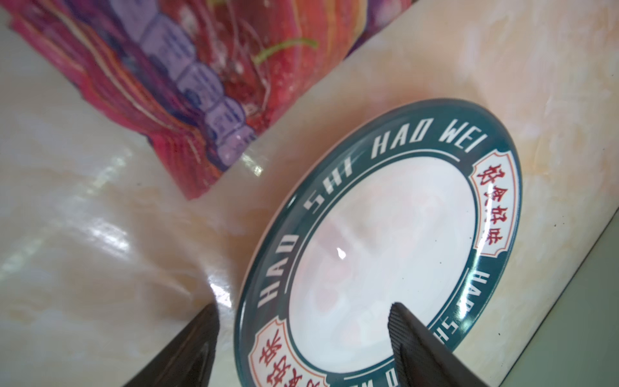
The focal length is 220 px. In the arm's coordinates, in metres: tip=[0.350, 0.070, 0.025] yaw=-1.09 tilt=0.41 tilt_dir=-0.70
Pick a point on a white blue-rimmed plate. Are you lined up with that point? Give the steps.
White blue-rimmed plate: pixel (396, 224)
Spot straight below the gripper: (295, 299)
Error right in the image ~ 0.059 m
Error up in the image ~ 0.024 m
Image right, in the arm's axes = (cos(yaw), sin(yaw)) = (cos(-1.09), sin(-1.09)) = (0.462, -0.887)
Image up, in the arm's axes = (-sin(yaw), cos(yaw)) = (0.887, 0.462)
Move = error right * image right + error up * image up = 0.059 * (0.462, -0.887) + 0.024 * (0.887, 0.462) = (0.049, -0.041) m
Target = tip + move = (0.350, 0.070) + (0.049, -0.041) = (0.399, 0.029) m
Length of the move = sqrt(0.049**2 + (-0.041)**2) = 0.064 m
Lined up (within 0.02 m)? 0.064 >= 0.02, so no
